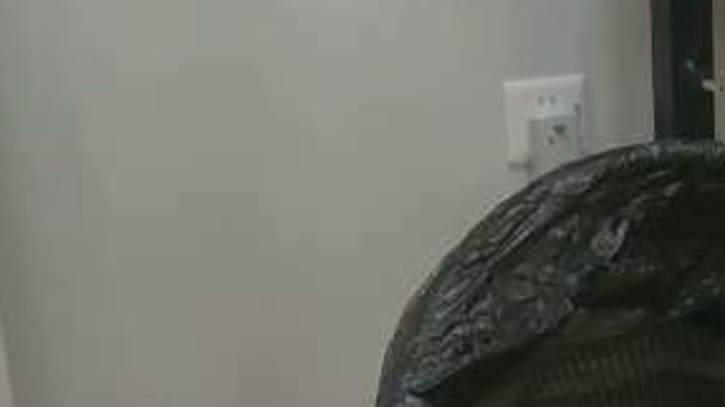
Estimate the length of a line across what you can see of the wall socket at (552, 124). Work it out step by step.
Actual span ~ 7.5 cm
Edges: (505, 127), (581, 123)
Span in pixels = sqrt((581 - 505)**2 + (127 - 123)**2) = 76 px
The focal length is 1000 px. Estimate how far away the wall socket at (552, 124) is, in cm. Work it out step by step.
Depth = focal length * actual span / span in pixels = 1000 * 7.5 / 76 = 98.7 cm
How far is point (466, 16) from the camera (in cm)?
98.9
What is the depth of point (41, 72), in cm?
95.5
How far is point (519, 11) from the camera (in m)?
0.994
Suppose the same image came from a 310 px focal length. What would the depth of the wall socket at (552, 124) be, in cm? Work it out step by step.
Depth = focal length * actual span / span in pixels = 310 * 7.5 / 76 = 30.6 cm
